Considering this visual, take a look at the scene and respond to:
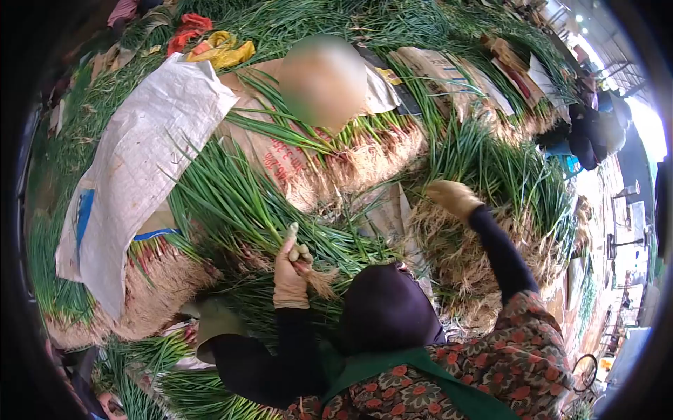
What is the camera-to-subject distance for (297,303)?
1.207ft

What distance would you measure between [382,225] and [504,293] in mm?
512

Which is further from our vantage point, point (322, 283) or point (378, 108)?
point (378, 108)

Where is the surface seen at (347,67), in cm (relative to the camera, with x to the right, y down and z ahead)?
(1.2, -46.3, 58.6)

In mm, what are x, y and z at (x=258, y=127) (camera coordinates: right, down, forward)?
(-255, -247, 570)

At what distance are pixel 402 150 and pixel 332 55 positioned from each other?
39.5 cm

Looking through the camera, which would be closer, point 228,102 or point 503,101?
point 228,102

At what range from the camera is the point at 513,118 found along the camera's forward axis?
93.9 centimetres

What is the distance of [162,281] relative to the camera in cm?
37.7

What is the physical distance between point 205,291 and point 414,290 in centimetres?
57.4

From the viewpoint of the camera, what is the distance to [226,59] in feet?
2.190

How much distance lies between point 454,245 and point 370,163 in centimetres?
41.5

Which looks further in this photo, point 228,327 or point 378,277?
point 228,327

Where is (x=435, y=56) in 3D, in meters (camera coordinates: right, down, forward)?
(0.432, -0.735, 0.759)

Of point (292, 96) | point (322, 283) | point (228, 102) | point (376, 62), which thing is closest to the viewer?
point (322, 283)

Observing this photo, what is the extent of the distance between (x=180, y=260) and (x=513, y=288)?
0.763 meters

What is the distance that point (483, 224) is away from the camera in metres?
0.357

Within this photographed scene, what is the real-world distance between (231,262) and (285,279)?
0.957 feet

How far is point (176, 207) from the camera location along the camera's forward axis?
1.510ft

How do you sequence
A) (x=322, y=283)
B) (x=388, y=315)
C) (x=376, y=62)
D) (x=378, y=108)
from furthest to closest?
(x=376, y=62) → (x=378, y=108) → (x=322, y=283) → (x=388, y=315)

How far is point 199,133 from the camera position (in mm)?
459

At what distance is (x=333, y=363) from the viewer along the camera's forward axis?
14.82 inches

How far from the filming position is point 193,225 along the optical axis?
0.506m
